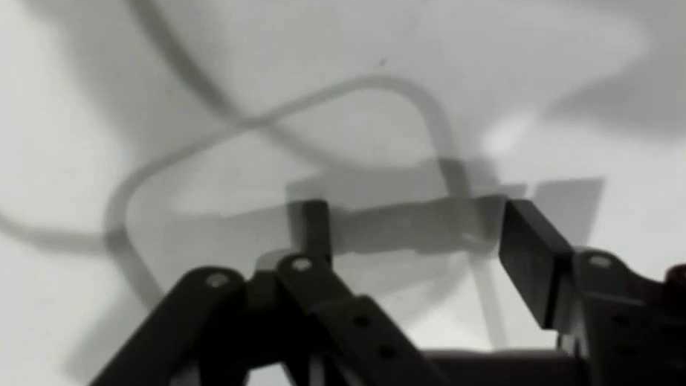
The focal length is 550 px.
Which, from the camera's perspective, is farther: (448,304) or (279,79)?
(448,304)

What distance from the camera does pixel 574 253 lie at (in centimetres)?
13.2

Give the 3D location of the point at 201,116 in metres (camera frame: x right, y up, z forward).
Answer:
(-0.039, 0.021, 0.148)

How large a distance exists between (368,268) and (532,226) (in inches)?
2.15

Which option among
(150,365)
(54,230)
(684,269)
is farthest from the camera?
(54,230)

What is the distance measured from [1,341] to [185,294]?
11.8 cm

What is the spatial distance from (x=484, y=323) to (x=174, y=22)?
5.53 inches

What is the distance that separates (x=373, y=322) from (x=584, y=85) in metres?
0.097

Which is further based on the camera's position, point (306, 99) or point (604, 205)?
point (604, 205)

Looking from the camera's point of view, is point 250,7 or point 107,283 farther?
point 107,283

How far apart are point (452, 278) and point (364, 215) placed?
3.9 cm

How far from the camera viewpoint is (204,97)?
14.6cm

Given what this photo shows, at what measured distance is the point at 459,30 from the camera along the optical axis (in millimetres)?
141

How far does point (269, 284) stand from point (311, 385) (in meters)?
0.025

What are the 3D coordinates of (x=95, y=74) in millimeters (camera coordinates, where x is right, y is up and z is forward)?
(-65, 31, 140)

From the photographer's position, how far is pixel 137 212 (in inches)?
6.43

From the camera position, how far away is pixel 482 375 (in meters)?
0.092

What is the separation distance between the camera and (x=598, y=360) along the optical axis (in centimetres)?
8.7

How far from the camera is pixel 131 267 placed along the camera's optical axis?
0.569 feet

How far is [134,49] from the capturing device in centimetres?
13.7

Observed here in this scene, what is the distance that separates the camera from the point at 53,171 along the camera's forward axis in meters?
0.154

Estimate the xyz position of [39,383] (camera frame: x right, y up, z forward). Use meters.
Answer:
(-0.111, -0.070, 0.197)

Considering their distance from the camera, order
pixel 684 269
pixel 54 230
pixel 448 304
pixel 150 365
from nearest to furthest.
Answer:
pixel 150 365, pixel 684 269, pixel 54 230, pixel 448 304
